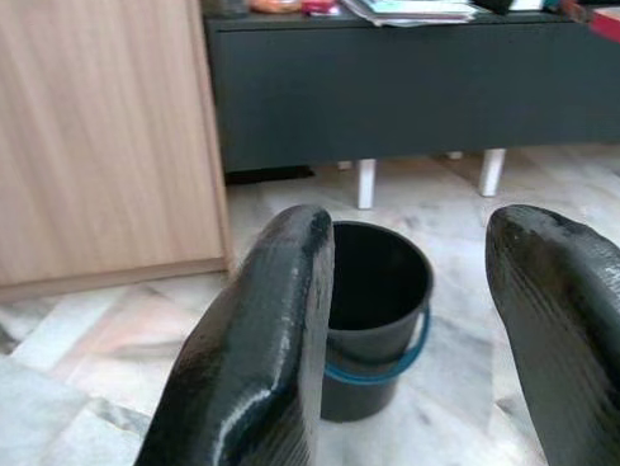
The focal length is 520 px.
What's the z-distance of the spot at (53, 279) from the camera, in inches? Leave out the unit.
43.8
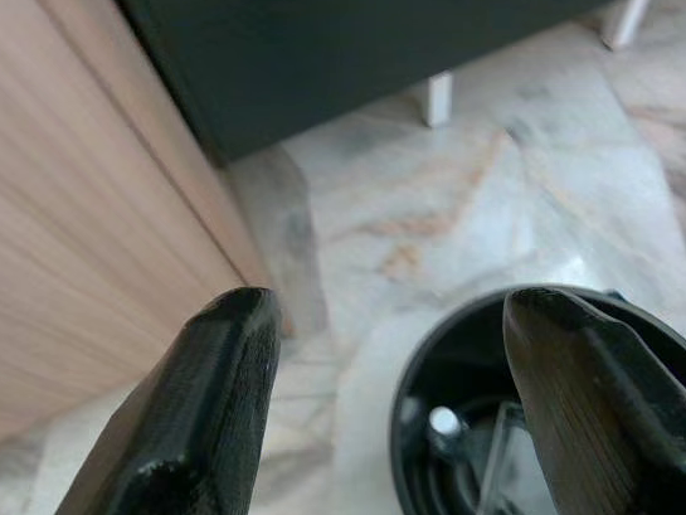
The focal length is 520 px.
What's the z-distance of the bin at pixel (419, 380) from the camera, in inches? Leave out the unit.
18.1
